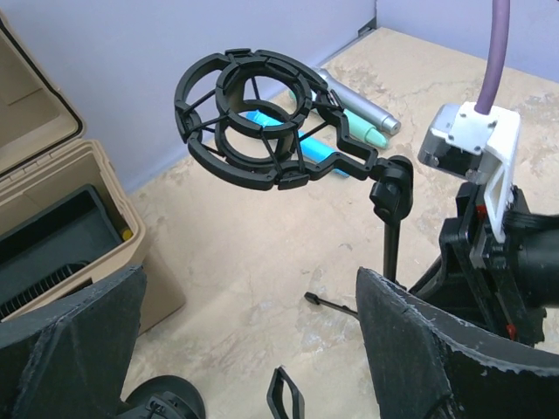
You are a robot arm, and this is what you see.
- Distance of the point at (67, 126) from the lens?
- 0.513 meters
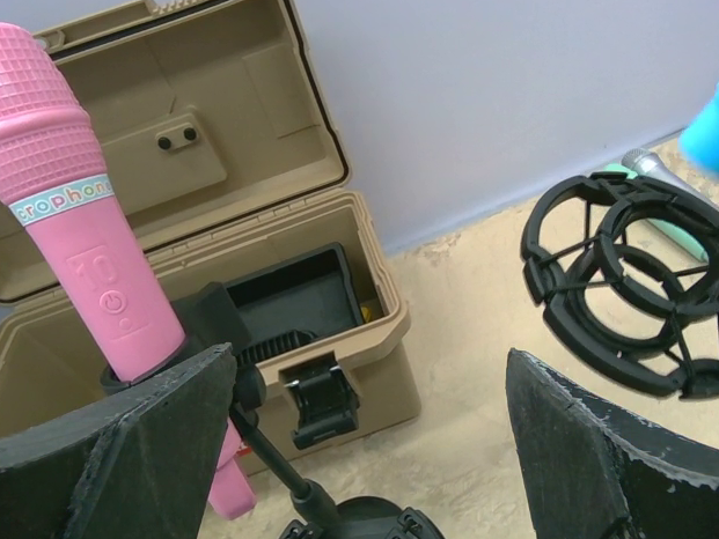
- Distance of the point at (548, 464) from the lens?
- 0.104 meters
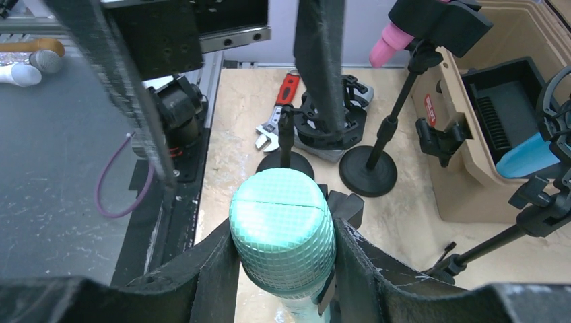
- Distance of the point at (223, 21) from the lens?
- 0.177 meters
